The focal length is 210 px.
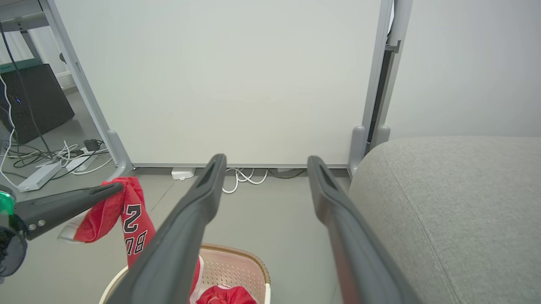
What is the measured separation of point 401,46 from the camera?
0.555 meters

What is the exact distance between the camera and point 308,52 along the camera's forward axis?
1.943 ft

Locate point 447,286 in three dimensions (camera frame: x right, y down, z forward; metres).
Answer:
(0.176, 0.133, 0.189)

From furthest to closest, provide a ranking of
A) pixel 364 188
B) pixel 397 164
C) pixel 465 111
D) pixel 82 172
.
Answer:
pixel 82 172 > pixel 465 111 > pixel 364 188 > pixel 397 164

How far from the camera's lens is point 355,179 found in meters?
0.459

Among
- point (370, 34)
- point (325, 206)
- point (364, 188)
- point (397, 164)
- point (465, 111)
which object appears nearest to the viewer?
point (325, 206)

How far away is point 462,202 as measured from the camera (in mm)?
245

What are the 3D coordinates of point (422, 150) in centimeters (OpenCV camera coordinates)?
(27.4, 0.0, 35.9)

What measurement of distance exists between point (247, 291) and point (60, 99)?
2.222 m

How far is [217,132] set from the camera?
76.9 cm

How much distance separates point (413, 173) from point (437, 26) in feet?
1.534

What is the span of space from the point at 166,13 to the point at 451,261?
2.614ft

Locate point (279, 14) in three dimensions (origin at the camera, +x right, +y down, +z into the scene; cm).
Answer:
(2.9, -36.8, 55.0)

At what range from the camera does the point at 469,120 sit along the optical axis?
2.080 ft

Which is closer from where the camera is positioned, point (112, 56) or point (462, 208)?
point (462, 208)

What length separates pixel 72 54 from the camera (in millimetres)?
667

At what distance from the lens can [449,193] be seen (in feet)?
0.860

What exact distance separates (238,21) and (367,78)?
411mm

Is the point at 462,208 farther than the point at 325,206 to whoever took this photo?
Yes

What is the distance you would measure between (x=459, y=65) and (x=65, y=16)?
1201 mm

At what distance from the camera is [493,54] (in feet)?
1.722

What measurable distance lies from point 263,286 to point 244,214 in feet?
1.108

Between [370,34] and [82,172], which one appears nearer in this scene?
[370,34]
